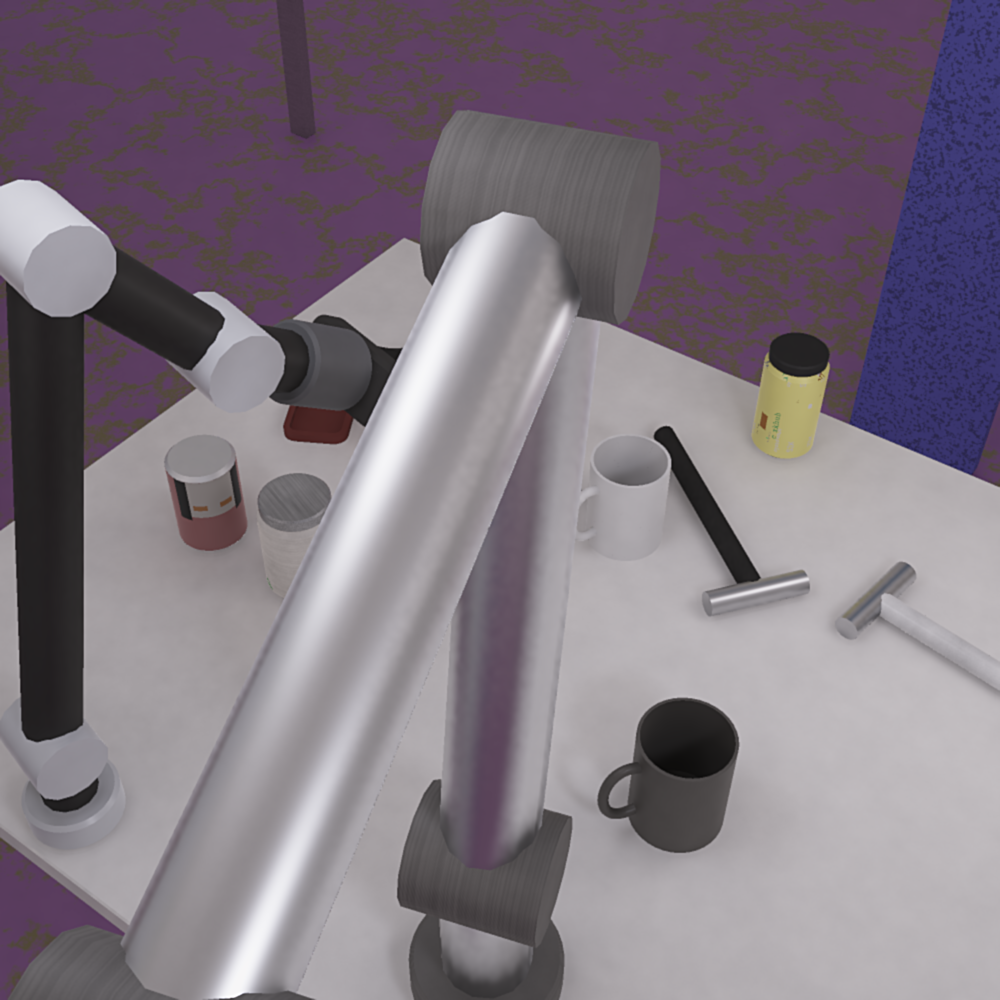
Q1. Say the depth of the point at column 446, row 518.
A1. 0.62m.

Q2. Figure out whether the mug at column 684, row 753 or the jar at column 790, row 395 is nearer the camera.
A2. The mug.

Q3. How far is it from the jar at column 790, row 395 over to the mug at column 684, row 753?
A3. 0.46m.

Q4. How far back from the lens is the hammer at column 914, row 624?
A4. 1.39m.

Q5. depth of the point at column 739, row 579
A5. 1.43m.

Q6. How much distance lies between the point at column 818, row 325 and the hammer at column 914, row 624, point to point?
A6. 2.02m.

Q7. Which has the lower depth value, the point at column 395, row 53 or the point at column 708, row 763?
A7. The point at column 708, row 763.

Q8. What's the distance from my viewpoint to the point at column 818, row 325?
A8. 3.30m.

